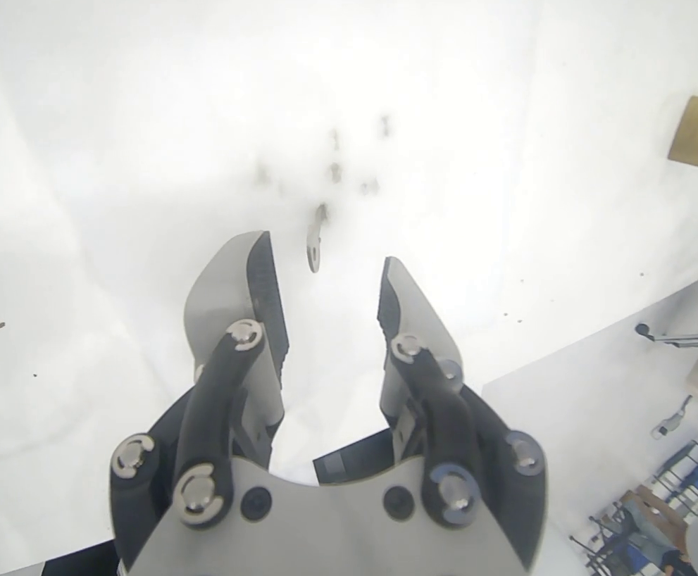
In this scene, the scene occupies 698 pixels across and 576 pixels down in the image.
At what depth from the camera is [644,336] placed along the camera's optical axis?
78.45 inches

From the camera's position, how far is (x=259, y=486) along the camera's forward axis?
63 millimetres

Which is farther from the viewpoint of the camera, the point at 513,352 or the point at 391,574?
the point at 513,352

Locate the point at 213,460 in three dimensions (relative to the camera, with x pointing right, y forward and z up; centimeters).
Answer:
(-2.6, 6.5, -3.3)

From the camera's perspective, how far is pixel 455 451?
69mm

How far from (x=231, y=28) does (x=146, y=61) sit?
0.029 metres

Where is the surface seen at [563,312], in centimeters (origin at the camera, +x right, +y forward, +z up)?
(18.1, 28.4, -2.1)

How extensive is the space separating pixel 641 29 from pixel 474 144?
12.0 centimetres

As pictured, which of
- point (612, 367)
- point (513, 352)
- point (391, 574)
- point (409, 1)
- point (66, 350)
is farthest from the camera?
point (612, 367)

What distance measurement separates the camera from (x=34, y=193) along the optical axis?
0.104 metres

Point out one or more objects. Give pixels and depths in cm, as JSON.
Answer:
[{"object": "small silver key", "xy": [313, 241], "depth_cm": 15.5}]

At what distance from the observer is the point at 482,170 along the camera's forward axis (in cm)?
17.2

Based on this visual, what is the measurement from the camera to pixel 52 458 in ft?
0.544

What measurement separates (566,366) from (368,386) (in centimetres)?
198.7

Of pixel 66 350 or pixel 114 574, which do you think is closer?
pixel 66 350

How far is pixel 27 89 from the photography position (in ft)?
0.292

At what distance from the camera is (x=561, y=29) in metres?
0.147

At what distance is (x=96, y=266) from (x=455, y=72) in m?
0.168
